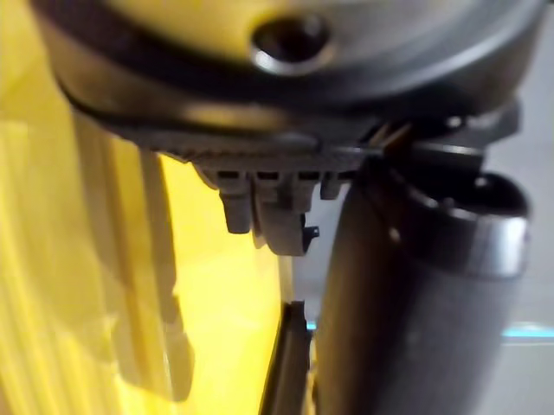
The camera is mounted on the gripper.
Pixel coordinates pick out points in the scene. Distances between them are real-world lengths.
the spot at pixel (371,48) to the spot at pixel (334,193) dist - 3 in.
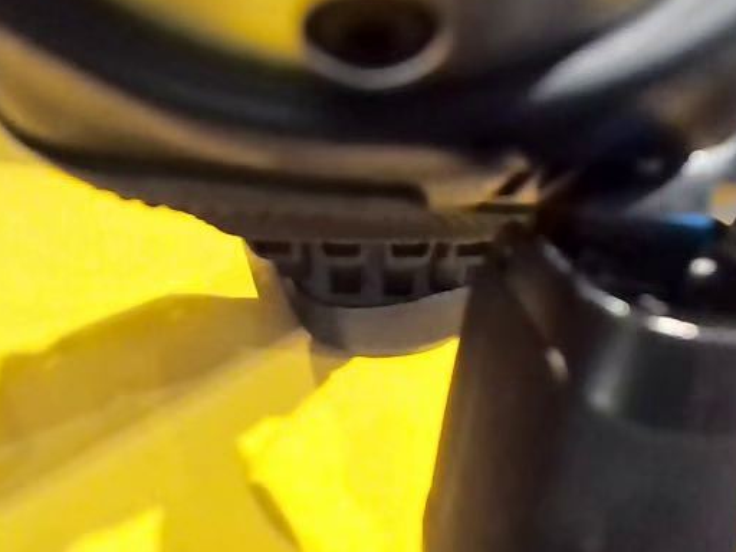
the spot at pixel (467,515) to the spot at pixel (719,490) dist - 1 in.
